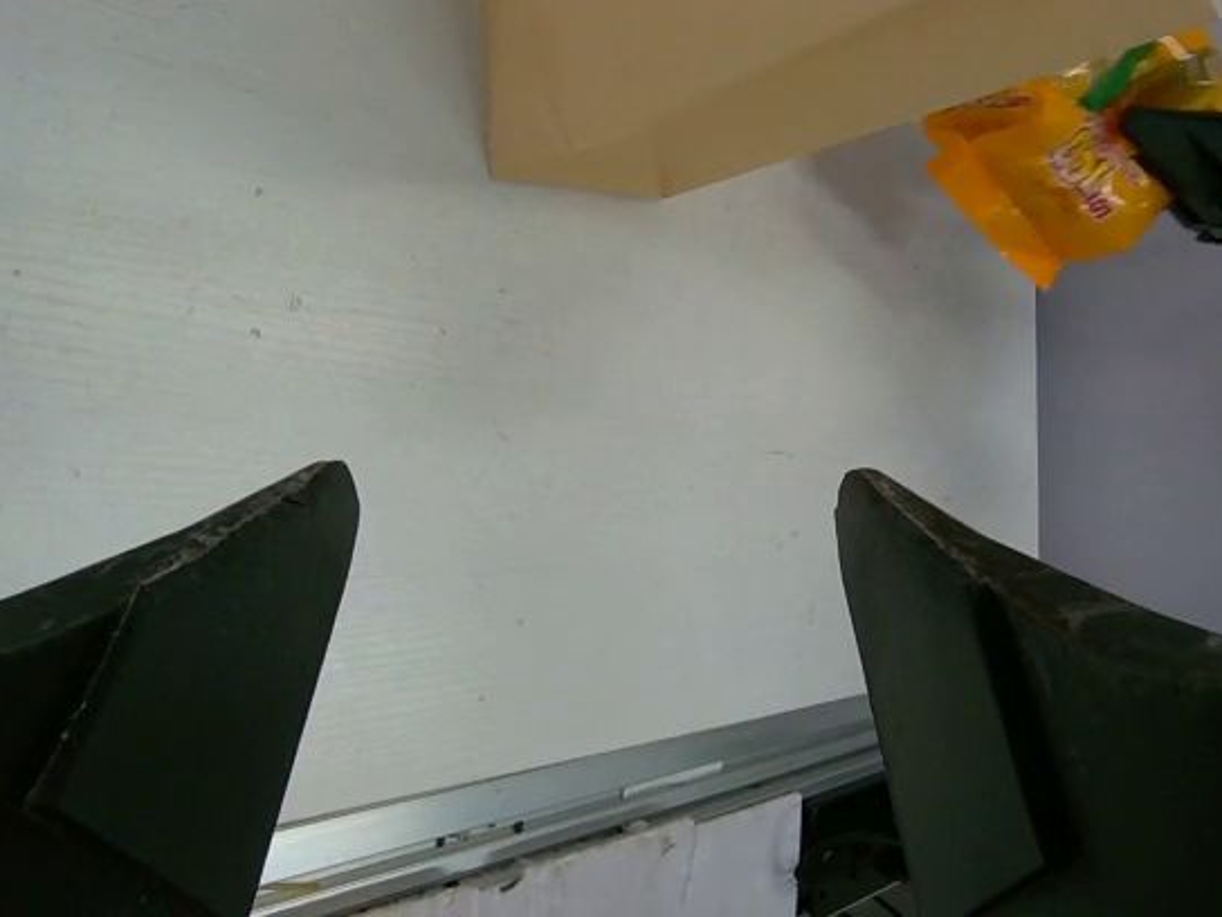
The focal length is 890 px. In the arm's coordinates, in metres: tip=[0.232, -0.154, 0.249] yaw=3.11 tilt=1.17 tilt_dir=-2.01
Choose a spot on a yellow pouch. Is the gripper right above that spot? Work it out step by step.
Yellow pouch: pixel (1041, 169)
Spot straight below the gripper: (177, 489)
Offset right in the picture ~ 0.382 m
Offset up in the picture ~ 0.177 m
Picture right, in the arm's axes = (cos(yaw), sin(yaw)) = (cos(3.11), sin(3.11)) = (-1.000, 0.032)
Picture up, in the arm's axes = (-sin(yaw), cos(yaw)) = (-0.032, -1.000)
Move = offset right * picture right + offset up * picture up = 0.382 * (-1.000, 0.032) + 0.177 * (-0.032, -1.000) = (-0.388, -0.165) m
New position = tip + move = (0.232, -0.154) + (-0.388, -0.165) = (-0.156, -0.319) m
Distance to move = sqrt((-0.388)**2 + (-0.165)**2) = 0.422 m
Lined up (within 0.02 m)? 0.422 >= 0.02, so no
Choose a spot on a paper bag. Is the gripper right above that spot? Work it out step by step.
Paper bag: pixel (713, 7)
Spot straight below the gripper: (177, 489)
Offset right in the picture ~ 0.109 m
Offset up in the picture ~ 0.160 m
Picture right, in the arm's axes = (cos(yaw), sin(yaw)) = (cos(3.11), sin(3.11)) = (-1.000, 0.032)
Picture up, in the arm's axes = (-sin(yaw), cos(yaw)) = (-0.032, -1.000)
Move = offset right * picture right + offset up * picture up = 0.109 * (-1.000, 0.032) + 0.160 * (-0.032, -1.000) = (-0.114, -0.157) m
New position = tip + move = (0.232, -0.154) + (-0.114, -0.157) = (0.118, -0.311) m
Distance to move = sqrt((-0.114)**2 + (-0.157)**2) = 0.194 m
Lined up (within 0.02 m)? 0.194 >= 0.02, so no
